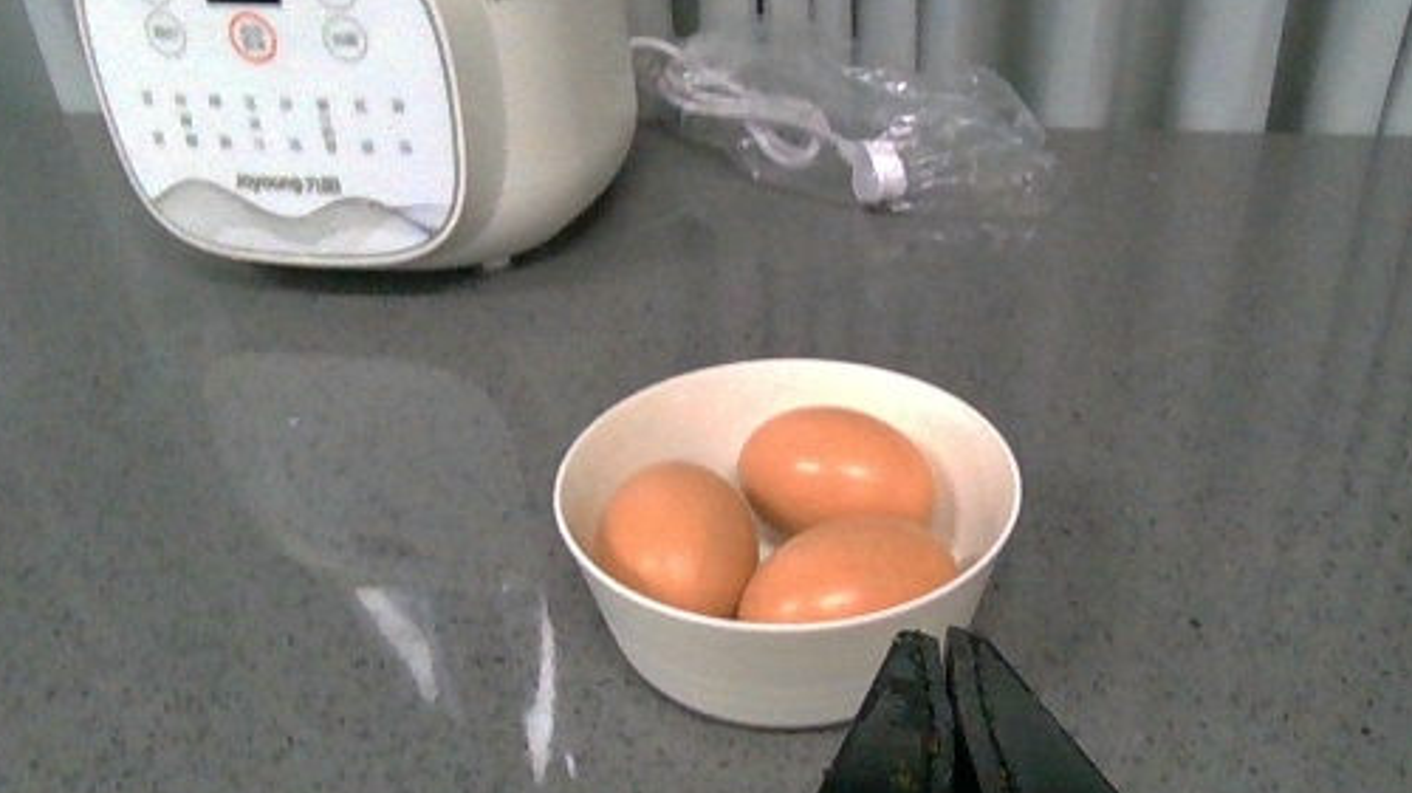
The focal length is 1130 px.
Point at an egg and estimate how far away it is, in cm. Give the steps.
Pixel: (679, 531)
Edge pixels: (612, 499), (753, 570)
Span in the image = sqrt((753 - 612)^2 + (570 - 499)^2) = 158 px
Actual span ≈ 4.2 cm
Depth = focal length * actual span / span in the image = 1130 * 4.2 / 158 = 30.0 cm
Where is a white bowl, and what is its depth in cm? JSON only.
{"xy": [741, 673], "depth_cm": 25.3}
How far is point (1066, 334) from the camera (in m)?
0.462
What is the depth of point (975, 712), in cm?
8.6
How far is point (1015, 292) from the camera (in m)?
0.497
